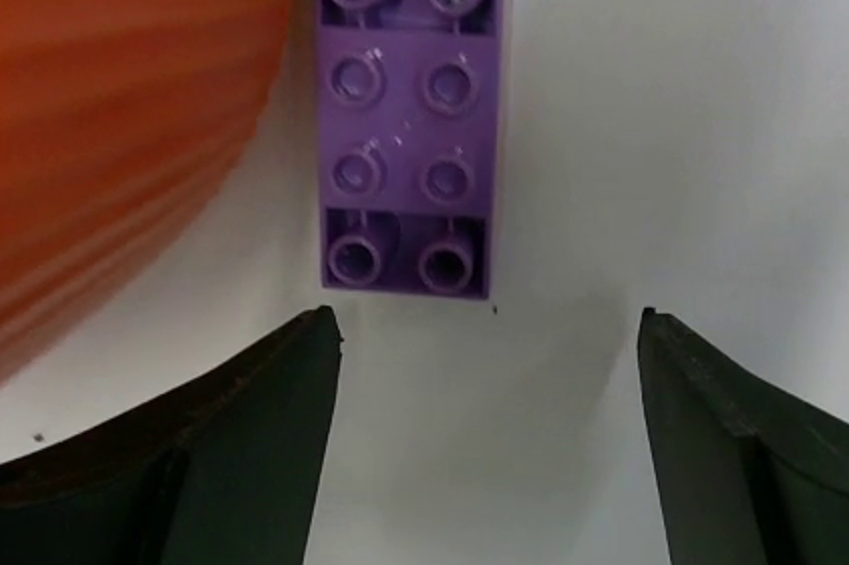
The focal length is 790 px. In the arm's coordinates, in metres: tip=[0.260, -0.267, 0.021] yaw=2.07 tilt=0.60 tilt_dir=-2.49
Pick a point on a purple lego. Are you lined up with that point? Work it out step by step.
Purple lego: pixel (407, 1)
Spot straight below the gripper: (495, 302)
Gap right in the picture ≈ -0.011 m
Gap up in the picture ≈ 0.061 m
Picture right, in the arm's axes = (cos(yaw), sin(yaw)) = (cos(2.07), sin(2.07)) = (-0.479, 0.878)
Picture up, in the arm's axes = (-sin(yaw), cos(yaw)) = (-0.878, -0.479)
Move = gap right * picture right + gap up * picture up = -0.011 * (-0.479, 0.878) + 0.061 * (-0.878, -0.479) = (-0.048, -0.039) m
Target = tip + move = (0.260, -0.267) + (-0.048, -0.039) = (0.212, -0.306) m
Distance to move = sqrt((-0.048)^2 + (-0.039)^2) = 0.062 m
Lined up (within 0.02 m)? 0.062 >= 0.02, so no
